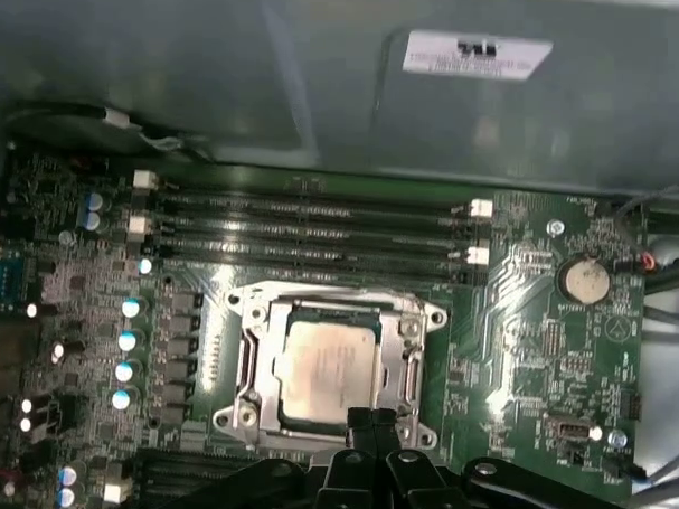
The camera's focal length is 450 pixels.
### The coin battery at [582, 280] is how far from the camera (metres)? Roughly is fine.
About 0.20 metres.

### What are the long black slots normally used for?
Holding memory modules

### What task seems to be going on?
The robot seems to be working on the inside of a computer, near its processor socket.

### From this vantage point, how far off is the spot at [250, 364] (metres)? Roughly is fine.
About 0.20 metres.

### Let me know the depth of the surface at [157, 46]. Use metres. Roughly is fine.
About 0.11 metres.

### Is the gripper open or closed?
The gripper looks closed, with its fingertips together.

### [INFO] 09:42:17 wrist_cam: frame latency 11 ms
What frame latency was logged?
11 ms

